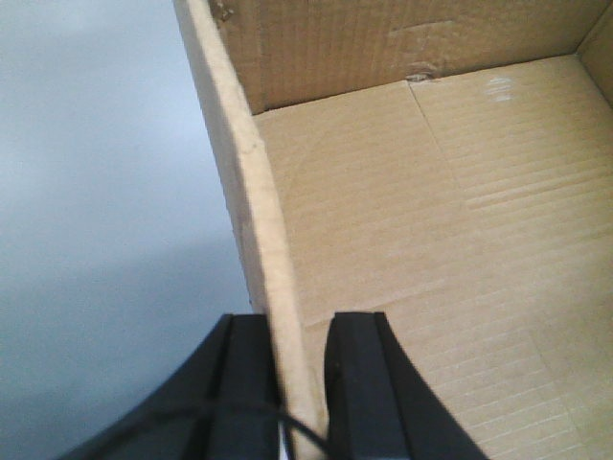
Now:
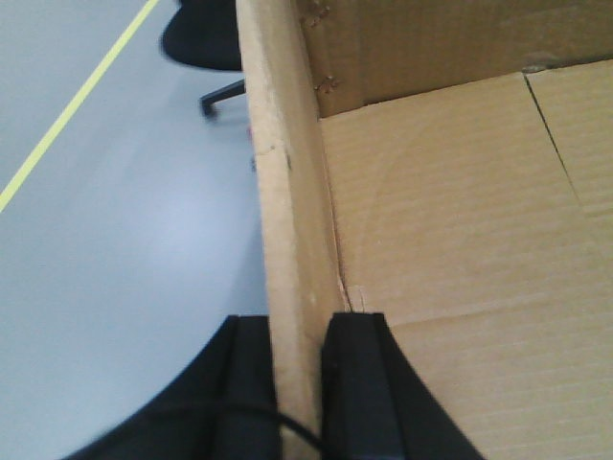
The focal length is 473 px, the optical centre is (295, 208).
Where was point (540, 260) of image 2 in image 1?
[436, 251]
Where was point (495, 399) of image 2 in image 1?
hidden
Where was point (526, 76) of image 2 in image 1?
[410, 84]
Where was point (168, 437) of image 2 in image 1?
on the gripper
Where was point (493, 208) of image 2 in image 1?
[394, 207]
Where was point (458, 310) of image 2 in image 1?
[372, 305]
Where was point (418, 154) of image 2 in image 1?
[324, 160]
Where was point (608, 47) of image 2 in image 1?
[476, 58]
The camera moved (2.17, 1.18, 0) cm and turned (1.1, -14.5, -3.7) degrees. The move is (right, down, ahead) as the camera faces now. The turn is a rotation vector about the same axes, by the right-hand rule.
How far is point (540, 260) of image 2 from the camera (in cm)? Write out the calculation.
In image 1: (436, 251)
Lens distortion: small
Without the rotation = (436, 251) rotated by (-1.1, 14.5, 3.7) degrees = (577, 280)
Shift in x = 577 − 540 = 37 px
Pixels from centre = 577 − 295 = 282 px
Depth = (focal length × move right − pixels from centre × move ahead) ÷ shift = (473 × 2.17 − 282 × 0) ÷ 37 = (1026.41 − 0) ÷ 37 = 1026.41 ÷ 37 = 27.7 cm
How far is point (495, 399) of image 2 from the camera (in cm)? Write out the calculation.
In image 1: hidden, so can't triangulate
Depth by eye ≈ 25.2 cm
